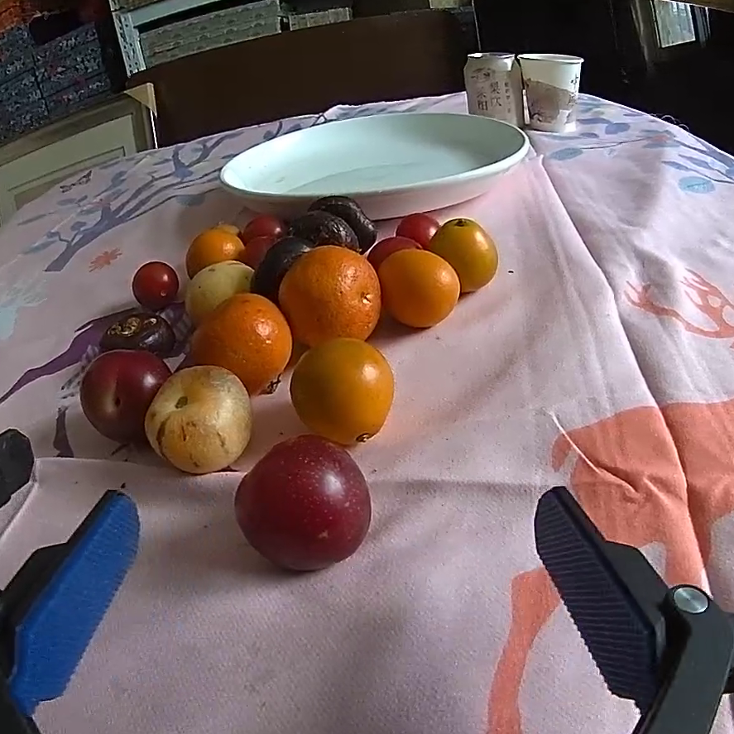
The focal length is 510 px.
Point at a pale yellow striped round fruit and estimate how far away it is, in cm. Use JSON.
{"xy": [199, 419], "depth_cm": 17.3}
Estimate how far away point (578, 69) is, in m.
0.445
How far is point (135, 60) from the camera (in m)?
1.181
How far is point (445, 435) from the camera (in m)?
0.178
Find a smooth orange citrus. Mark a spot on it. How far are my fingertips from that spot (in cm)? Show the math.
Where the fingertips would meet: pixel (343, 493), depth ≈ 12.9 cm
Smooth orange citrus: pixel (342, 389), depth ≈ 17.5 cm
Ahead = object depth - fingertip depth = 17.5 - 12.9 = 4.6 cm
Right of the fingertips ≈ 0.0 cm
Down from the fingertips ≈ -2.4 cm
Total distance = sqrt(ahead^2 + right^2 + down^2) = sqrt(4.6^2 + 0.0^2 + (-2.4)^2) = 5.2 cm
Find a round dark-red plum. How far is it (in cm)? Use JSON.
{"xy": [303, 501], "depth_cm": 13.0}
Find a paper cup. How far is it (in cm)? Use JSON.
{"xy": [553, 89], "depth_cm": 45.9}
